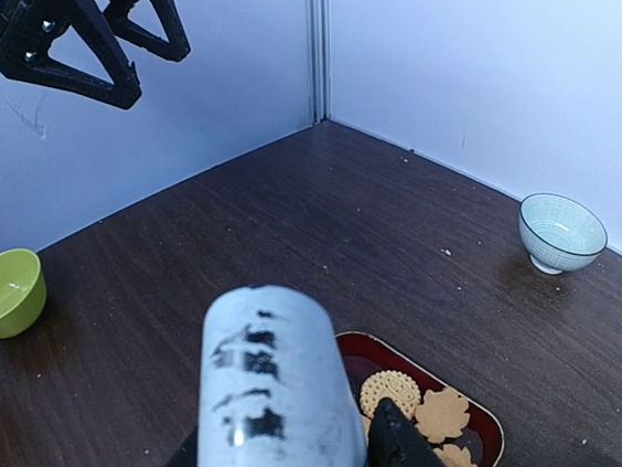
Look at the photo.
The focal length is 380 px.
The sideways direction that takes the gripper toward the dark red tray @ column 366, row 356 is right.
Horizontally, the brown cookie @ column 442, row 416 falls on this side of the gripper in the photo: right
